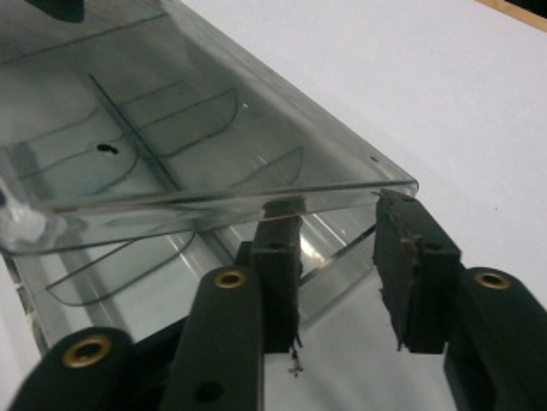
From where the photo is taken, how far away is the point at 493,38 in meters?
0.298

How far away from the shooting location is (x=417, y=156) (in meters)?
0.213

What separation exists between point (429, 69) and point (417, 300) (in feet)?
0.803

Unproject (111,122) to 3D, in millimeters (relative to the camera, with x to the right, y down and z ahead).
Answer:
(-95, -49, 227)

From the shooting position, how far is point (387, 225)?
0.309ft

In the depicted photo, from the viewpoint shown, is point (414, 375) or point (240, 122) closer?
point (414, 375)

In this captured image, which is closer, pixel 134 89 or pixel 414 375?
pixel 414 375

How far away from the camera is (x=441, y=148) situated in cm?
21.7

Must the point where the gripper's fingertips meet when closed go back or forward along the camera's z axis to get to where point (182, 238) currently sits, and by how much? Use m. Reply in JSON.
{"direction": "forward", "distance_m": 0.068}

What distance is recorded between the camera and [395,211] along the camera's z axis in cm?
9.2

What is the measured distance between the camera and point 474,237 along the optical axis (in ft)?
0.583

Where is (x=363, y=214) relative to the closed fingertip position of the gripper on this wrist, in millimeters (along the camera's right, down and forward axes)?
(28, -2, 75)

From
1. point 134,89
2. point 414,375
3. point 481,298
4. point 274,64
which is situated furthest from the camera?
point 274,64

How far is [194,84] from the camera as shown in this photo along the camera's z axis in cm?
25.1

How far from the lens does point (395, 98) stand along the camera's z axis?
24.7cm

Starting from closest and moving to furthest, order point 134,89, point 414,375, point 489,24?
point 414,375, point 134,89, point 489,24

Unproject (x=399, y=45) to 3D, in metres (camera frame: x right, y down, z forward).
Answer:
(0.101, -0.128, 0.290)

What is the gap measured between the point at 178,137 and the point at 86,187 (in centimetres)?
5.6

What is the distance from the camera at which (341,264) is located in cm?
16.9

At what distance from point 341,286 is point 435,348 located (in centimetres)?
8.5

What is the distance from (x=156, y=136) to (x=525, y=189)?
21.2cm

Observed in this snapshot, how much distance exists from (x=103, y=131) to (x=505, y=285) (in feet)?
0.716

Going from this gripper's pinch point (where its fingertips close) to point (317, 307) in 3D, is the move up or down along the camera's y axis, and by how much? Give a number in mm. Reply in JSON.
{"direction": "down", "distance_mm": 37}

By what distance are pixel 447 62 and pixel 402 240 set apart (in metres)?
0.249

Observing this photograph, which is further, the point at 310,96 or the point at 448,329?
the point at 310,96

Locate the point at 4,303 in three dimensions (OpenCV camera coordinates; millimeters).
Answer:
(-112, 41, 163)

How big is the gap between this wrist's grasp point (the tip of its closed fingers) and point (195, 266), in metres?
0.082
